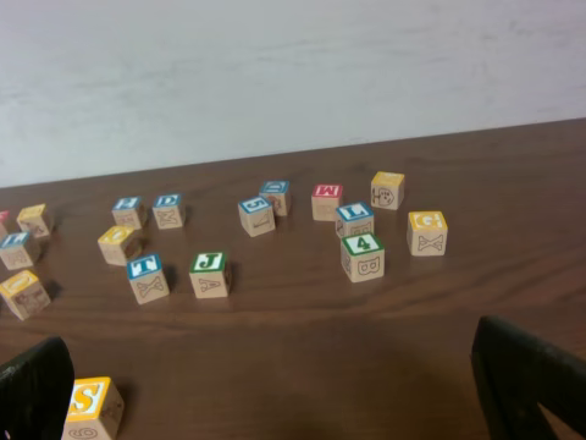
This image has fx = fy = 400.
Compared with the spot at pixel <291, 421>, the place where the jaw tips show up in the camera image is higher.
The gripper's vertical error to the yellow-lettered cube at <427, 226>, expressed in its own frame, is 8.4 cm down.
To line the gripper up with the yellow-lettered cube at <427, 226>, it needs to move 15.0 cm right.
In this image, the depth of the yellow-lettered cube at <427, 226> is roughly 35.6 cm.
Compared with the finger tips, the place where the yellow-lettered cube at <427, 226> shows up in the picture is higher.
